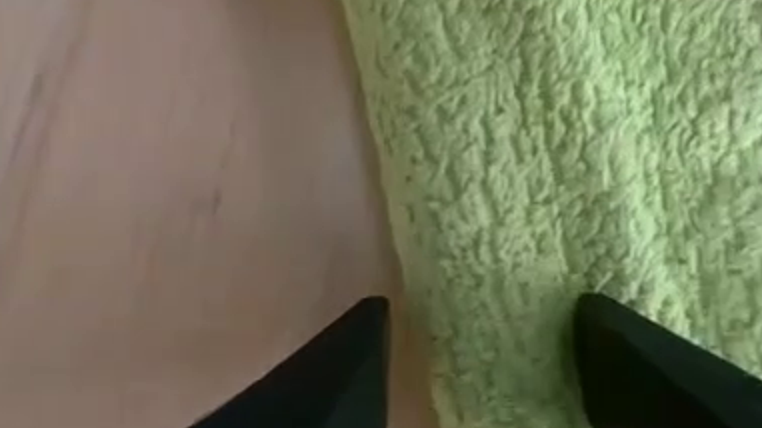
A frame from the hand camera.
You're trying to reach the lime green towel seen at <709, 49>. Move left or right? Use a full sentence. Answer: To grasp the lime green towel seen at <709, 49>, the jaws have to slide right.
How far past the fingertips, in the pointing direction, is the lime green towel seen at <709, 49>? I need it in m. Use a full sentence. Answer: Counting only the direction the gripper points, the lime green towel seen at <709, 49> is ahead of the jaw tips by 0.040 meters.
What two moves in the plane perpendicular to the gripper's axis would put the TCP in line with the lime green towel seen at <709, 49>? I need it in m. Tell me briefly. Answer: Go 0.049 meters to the right and 0.041 meters up.
